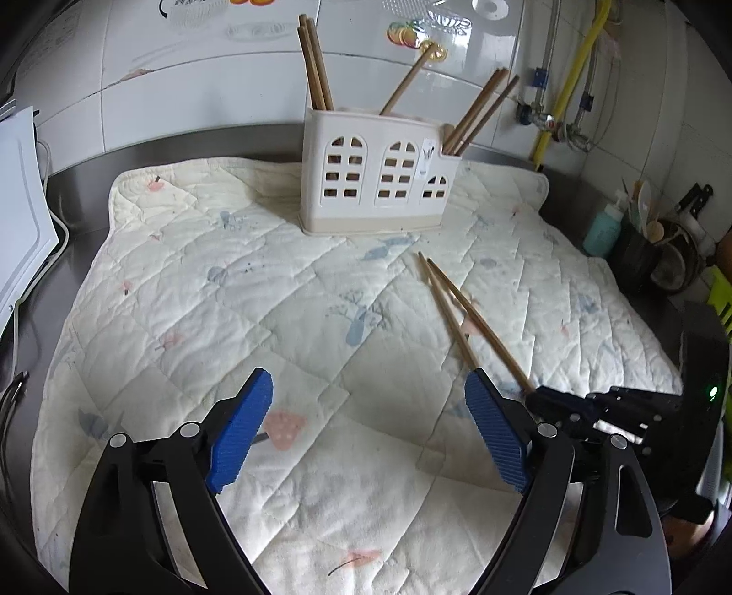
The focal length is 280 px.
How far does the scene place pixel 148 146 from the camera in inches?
10.23

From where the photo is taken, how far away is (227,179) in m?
0.320

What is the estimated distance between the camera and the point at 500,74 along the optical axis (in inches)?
7.07

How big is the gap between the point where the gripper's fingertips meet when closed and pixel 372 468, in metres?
0.065

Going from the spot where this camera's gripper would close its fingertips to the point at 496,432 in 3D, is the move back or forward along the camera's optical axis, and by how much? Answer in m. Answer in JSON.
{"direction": "back", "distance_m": 0.048}

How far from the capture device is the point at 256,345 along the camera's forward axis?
19.1 cm

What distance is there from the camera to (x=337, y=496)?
125 millimetres

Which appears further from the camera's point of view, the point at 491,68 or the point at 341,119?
the point at 491,68

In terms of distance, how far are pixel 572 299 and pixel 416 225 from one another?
0.762 feet

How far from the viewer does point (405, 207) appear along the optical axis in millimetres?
327

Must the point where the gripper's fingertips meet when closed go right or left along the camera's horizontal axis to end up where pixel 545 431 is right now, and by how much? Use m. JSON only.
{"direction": "right", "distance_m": 0.055}

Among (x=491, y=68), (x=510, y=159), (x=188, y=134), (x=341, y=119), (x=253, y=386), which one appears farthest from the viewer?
(x=510, y=159)

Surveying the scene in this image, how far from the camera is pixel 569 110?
1.190ft

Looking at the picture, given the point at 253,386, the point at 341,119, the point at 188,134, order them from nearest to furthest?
the point at 253,386, the point at 341,119, the point at 188,134

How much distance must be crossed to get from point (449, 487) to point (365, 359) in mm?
106

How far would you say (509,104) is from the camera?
0.372m

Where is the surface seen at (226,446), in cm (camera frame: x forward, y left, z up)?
(6.9, 4.3, -4.6)

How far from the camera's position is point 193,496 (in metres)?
0.044

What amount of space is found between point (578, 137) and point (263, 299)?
613 mm

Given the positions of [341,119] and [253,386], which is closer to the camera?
[253,386]

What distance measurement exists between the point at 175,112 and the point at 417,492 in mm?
485

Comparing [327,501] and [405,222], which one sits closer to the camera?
[327,501]

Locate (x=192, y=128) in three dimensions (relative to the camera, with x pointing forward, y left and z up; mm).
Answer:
(283, 245, 233)

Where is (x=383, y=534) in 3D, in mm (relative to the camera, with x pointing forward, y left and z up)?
(111, -8, -128)

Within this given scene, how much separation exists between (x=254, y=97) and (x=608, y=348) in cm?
54.8

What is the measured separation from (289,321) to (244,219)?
183 millimetres

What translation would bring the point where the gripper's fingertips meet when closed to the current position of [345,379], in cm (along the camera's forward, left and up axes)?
(5.3, 1.6, -2.1)
